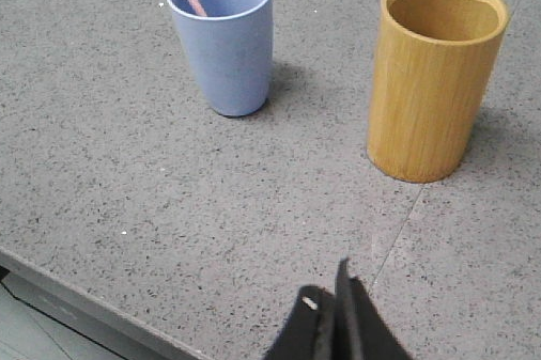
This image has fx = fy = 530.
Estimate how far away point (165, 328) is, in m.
0.334
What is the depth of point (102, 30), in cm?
55.0
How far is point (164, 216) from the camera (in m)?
0.392
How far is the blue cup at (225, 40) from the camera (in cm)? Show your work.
Real size ~ 6.9 cm
Endpoints: (181, 40), (272, 40)
Size in the image = 272 - 181 = 91 px
Depth = focal length * real size / size in the image = 530 * 6.9 / 91 = 40.2 cm
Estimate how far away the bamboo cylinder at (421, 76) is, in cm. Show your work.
Real size ~ 7.6 cm
Endpoints: (374, 60), (481, 96)
Size in the image = sqrt((481 - 374)**2 + (96 - 60)**2) = 113 px
Depth = focal length * real size / size in the image = 530 * 7.6 / 113 = 35.6 cm
